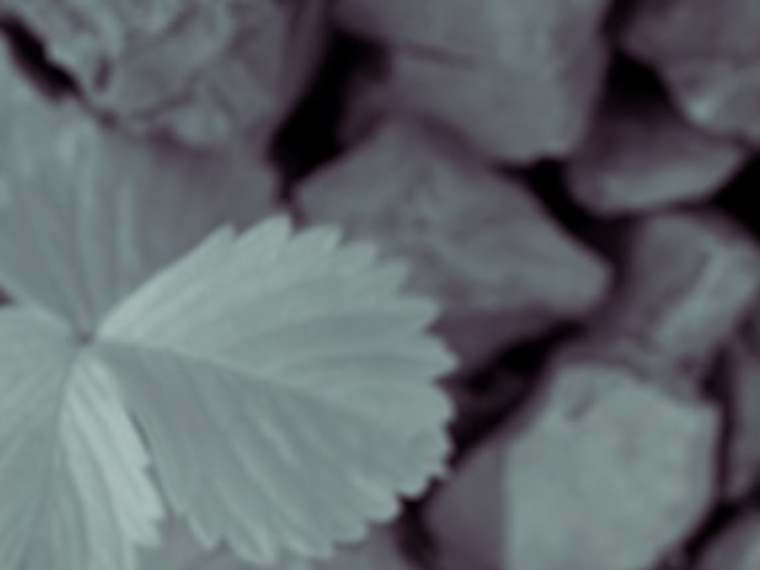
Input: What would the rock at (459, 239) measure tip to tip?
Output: approx. 0.032 meters
